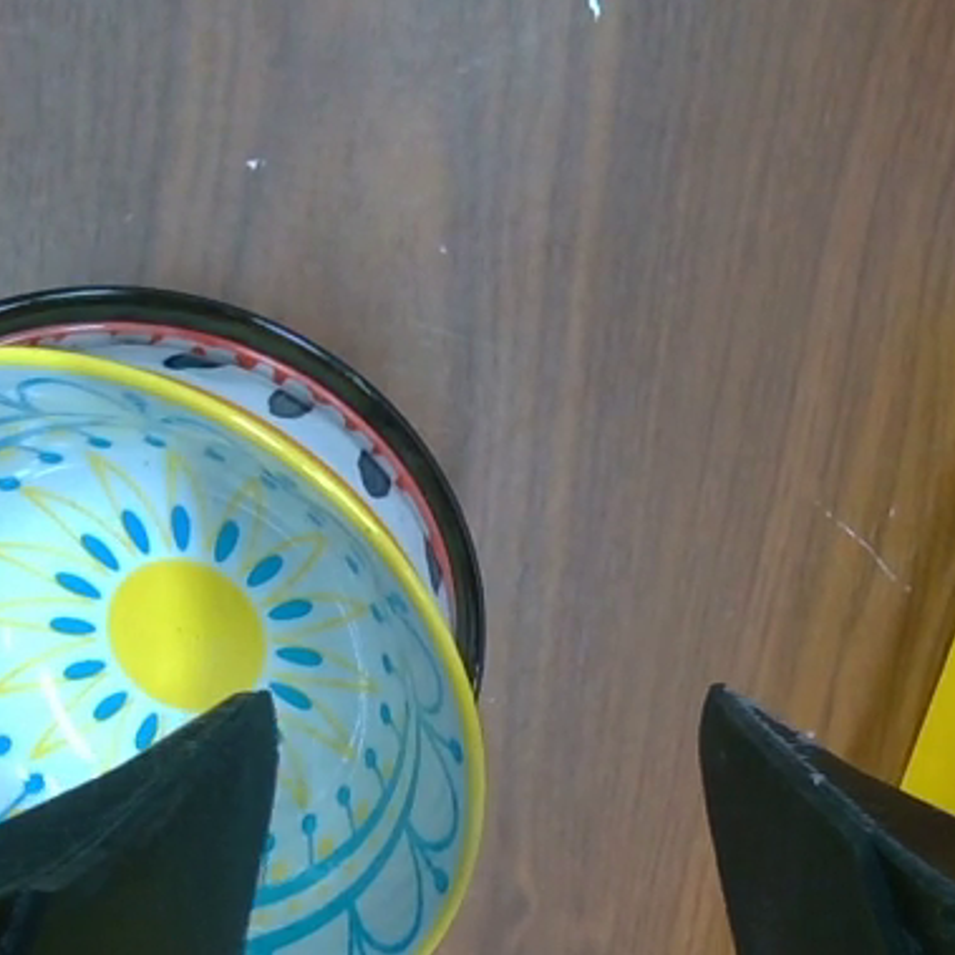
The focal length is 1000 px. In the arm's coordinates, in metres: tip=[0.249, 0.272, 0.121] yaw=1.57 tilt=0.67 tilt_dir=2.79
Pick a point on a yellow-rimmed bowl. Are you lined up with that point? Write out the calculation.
Yellow-rimmed bowl: pixel (97, 631)
Where the gripper would land if lowered vertically: (484, 711)
Offset right in the image ≈ -0.061 m
Offset up in the image ≈ 0.000 m
Image right, in the arm's axes = (cos(yaw), sin(yaw)) = (cos(1.57), sin(1.57)) = (0.001, 1.000)
Image up, in the arm's axes = (-sin(yaw), cos(yaw)) = (-1.000, 0.001)
Move = offset right × image right + offset up × image up = -0.061 × (0.001, 1.000) + 0.000 × (-1.000, 0.001) = (0.000, -0.061) m
New position = tip + move = (0.249, 0.272) + (0.000, -0.061) = (0.249, 0.211) m
Length of the move = √(0.000² + (-0.061)²) = 0.061 m
Lined up (within 0.02 m)? 0.061 ≥ 0.02, so no
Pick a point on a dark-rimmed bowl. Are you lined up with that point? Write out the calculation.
Dark-rimmed bowl: pixel (419, 469)
Where the gripper would land if lowered vertically: (484, 711)
Offset right in the image ≈ -0.001 m
Offset up in the image ≈ 0.031 m
Image right, in the arm's axes = (cos(yaw), sin(yaw)) = (cos(1.57), sin(1.57)) = (0.001, 1.000)
Image up, in the arm's axes = (-sin(yaw), cos(yaw)) = (-1.000, 0.001)
Move = offset right × image right + offset up × image up = -0.001 × (0.001, 1.000) + 0.031 × (-1.000, 0.001) = (-0.031, -0.001) m
New position = tip + move = (0.249, 0.272) + (-0.031, -0.001) = (0.218, 0.271) m
Length of the move = √((-0.031)² + (-0.001)²) = 0.031 m
Lined up (within 0.02 m)? 0.031 ≥ 0.02, so no
